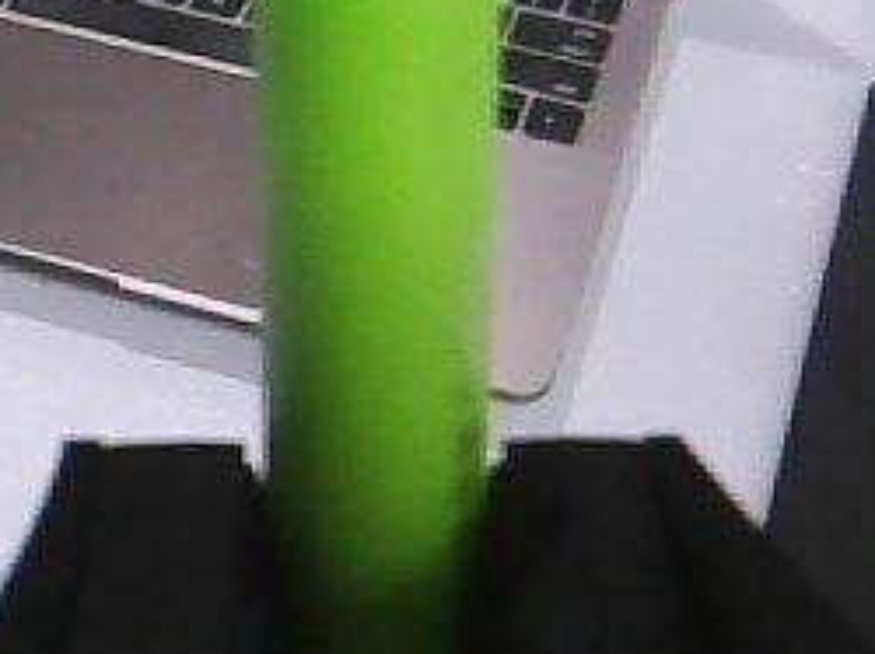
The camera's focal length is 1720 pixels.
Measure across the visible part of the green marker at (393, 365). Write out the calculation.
True span ≈ 1.3 cm
Edges: (267, 365), (488, 365)
Apparent span = 488 − 267 = 221 px
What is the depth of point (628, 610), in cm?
9.6
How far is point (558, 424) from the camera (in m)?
0.467
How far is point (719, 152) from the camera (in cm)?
53.6
